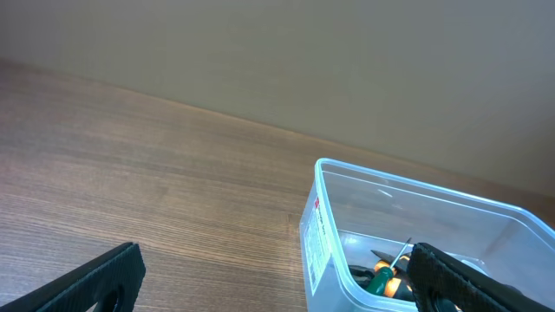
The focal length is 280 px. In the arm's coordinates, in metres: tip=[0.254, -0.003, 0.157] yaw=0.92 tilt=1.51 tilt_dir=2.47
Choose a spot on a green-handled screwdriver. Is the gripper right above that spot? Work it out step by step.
Green-handled screwdriver: pixel (376, 287)
Where the gripper would land: below the picture
Offset right in the picture: about 0.153 m
Offset up in the picture: about 0.121 m
Picture right, in the arm's axes = (cos(yaw), sin(yaw)) = (cos(0.92), sin(0.92)) = (0.606, 0.796)
Picture up, in the arm's axes = (-sin(yaw), cos(yaw)) = (-0.796, 0.606)
Move = offset right * picture right + offset up * picture up = 0.153 * (0.606, 0.796) + 0.121 * (-0.796, 0.606) = (-0.004, 0.195) m
Target = tip + move = (0.254, -0.003) + (-0.004, 0.195) = (0.250, 0.192) m
Length of the move = sqrt((-0.004)^2 + 0.195^2) = 0.195 m
Lined up (within 0.02 m)? 0.195 >= 0.02, so no
